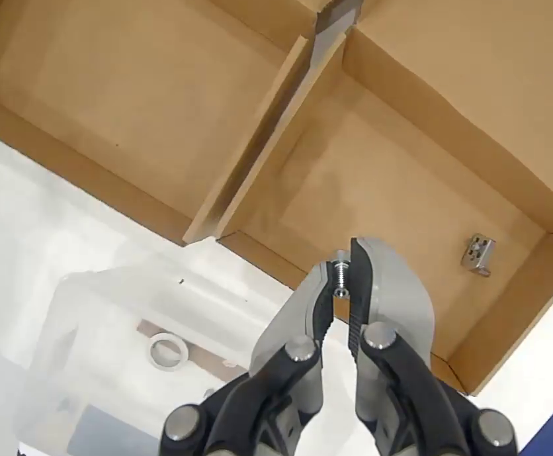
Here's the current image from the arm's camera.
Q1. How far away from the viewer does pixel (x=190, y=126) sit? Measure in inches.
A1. 14.0 in from the camera.

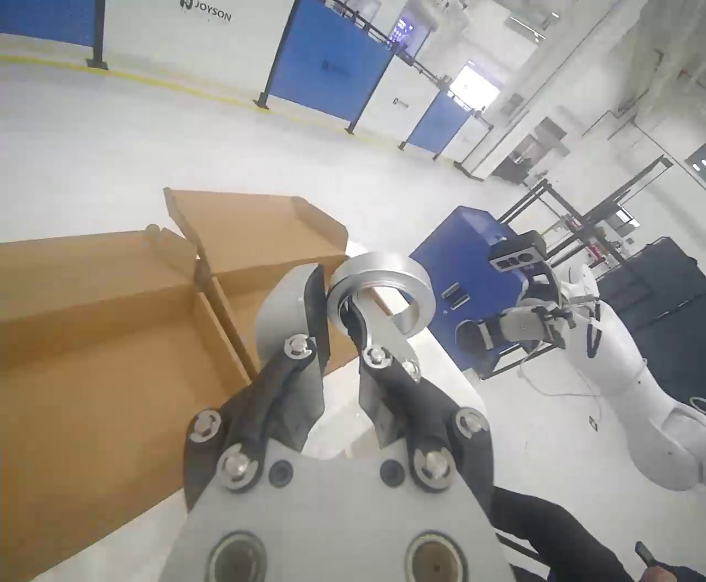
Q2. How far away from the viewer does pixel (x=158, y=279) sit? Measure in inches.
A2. 14.3 in from the camera.

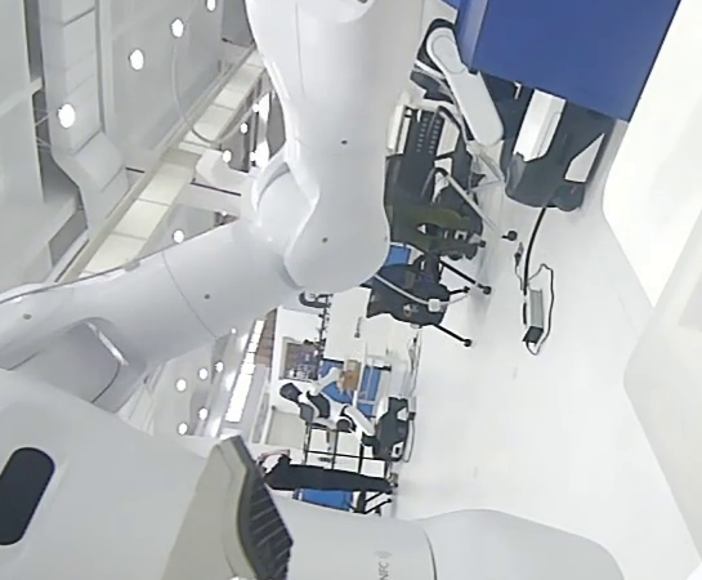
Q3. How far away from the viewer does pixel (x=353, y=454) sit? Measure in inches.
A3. 166.7 in from the camera.

